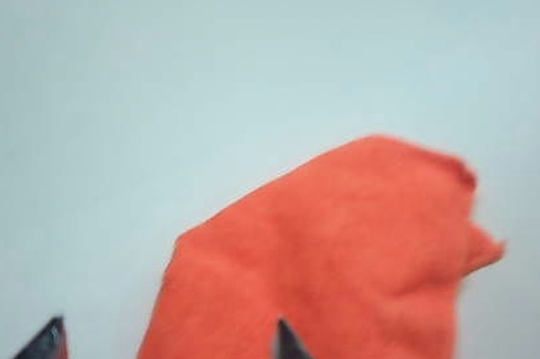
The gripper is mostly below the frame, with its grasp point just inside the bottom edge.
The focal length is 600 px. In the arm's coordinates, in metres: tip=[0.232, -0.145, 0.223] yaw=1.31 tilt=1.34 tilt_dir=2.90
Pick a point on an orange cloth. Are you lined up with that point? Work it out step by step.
Orange cloth: at (347, 286)
Going straight down, the gripper lands: below the picture
Error right in the picture ≈ 0.053 m
Error up in the picture ≈ 0.110 m
Picture right, in the arm's axes = (cos(yaw), sin(yaw)) = (cos(1.31), sin(1.31)) = (0.258, 0.966)
Picture up, in the arm's axes = (-sin(yaw), cos(yaw)) = (-0.966, 0.258)
Move = error right × picture right + error up × picture up = 0.053 × (0.258, 0.966) + 0.110 × (-0.966, 0.258) = (-0.093, 0.080) m
New position = tip + move = (0.232, -0.145) + (-0.093, 0.080) = (0.139, -0.065) m
Length of the move = √((-0.093)² + 0.080²) = 0.123 m
Lined up (within 0.02 m)? 0.123 ≥ 0.02, so no
